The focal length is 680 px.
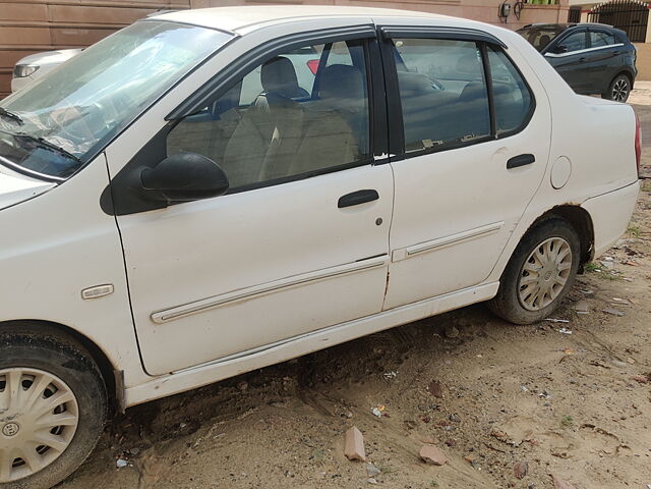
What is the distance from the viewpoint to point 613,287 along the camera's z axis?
488 cm

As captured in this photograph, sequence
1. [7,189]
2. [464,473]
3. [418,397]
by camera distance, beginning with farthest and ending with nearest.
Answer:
[418,397]
[464,473]
[7,189]

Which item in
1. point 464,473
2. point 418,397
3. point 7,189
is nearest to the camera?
point 7,189

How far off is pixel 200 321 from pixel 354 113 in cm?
118

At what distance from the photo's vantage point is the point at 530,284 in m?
4.08

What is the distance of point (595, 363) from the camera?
12.5 ft

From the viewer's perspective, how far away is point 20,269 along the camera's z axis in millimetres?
2338

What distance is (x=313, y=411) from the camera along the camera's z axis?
129 inches

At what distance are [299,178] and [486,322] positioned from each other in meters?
1.92

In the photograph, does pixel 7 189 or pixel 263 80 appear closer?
pixel 7 189

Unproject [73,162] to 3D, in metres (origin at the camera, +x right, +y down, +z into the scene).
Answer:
(-0.95, -0.31, 2.56)

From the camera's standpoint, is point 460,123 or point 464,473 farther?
point 460,123

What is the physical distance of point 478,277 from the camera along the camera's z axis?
12.2 feet

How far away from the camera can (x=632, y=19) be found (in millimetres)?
25359

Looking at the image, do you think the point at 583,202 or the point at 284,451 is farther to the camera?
the point at 583,202

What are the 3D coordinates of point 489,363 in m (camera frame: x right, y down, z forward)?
(0.92, 0.66, 3.78)

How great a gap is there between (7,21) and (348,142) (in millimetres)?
10958

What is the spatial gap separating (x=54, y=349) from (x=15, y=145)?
91 centimetres

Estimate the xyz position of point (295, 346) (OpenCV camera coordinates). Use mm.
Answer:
(-137, 466, 3086)

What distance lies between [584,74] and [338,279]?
1226 cm

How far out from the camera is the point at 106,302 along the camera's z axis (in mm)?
2529

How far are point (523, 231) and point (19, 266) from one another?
8.53 feet

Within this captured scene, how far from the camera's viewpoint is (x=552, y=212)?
13.1ft
